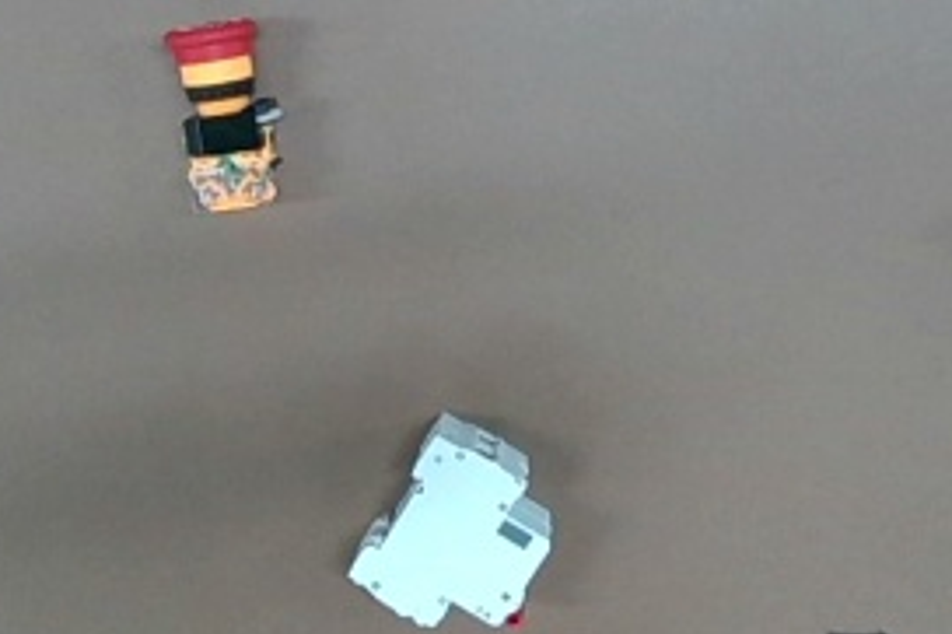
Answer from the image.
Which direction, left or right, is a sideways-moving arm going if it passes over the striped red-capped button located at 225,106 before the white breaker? right
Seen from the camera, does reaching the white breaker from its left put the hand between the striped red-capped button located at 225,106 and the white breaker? yes
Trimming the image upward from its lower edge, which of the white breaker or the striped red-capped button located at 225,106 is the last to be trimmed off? the striped red-capped button
